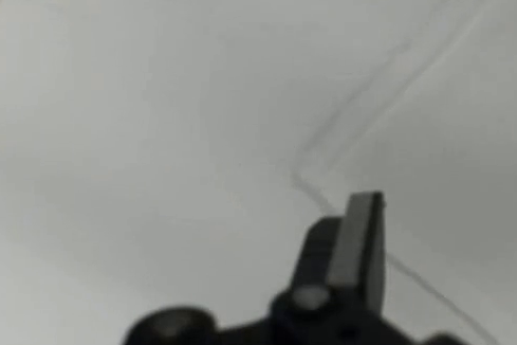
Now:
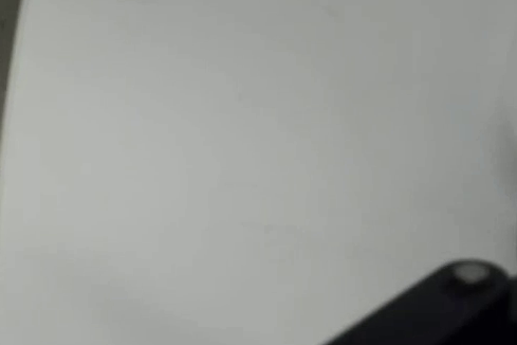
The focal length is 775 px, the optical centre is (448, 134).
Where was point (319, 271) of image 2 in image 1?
[208, 202]
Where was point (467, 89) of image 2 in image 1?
[314, 104]
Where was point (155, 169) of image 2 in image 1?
[94, 132]
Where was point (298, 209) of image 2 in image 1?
[197, 164]
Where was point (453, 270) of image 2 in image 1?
on the gripper
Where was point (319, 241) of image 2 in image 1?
[210, 185]
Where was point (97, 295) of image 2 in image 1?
[42, 211]
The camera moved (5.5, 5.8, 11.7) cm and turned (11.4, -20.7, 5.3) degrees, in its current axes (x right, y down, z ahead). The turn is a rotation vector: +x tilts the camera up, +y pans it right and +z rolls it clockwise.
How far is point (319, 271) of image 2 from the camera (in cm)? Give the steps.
Same point in image 1: (208, 202)
Lens distortion: small
Corrected for the turn = (208, 202) rotated by (-11.4, 20.7, -5.3) degrees = (507, 366)
Disparity in x = 507 - 319 = 188 px
Pixels from centre = 507 - 448 = 59 px
Depth = (focal length * move right - pixels from centre * move ahead) / disparity = (775 * 5.5 - 59 * 11.7) / 188 = (4262.5 - 690.3) / 188 = 3572.2 / 188 = 19.0 cm
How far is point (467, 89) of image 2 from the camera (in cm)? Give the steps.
Same point in image 1: (314, 104)
Lens distortion: small
Corrected for the turn = (314, 104) rotated by (-11.4, 20.7, -5.3) degrees = (603, 260)
Disparity in y = 260 - 89 = 171 px
Pixels from centre = 260 - 134 = 126 px
Depth = (focal length * move down - pixels from centre * move ahead) / disparity = (775 * 5.8 - 126 * 11.7) / 171 = (4495 - 1474.2) / 171 = 3020.8 / 171 = 17.7 cm
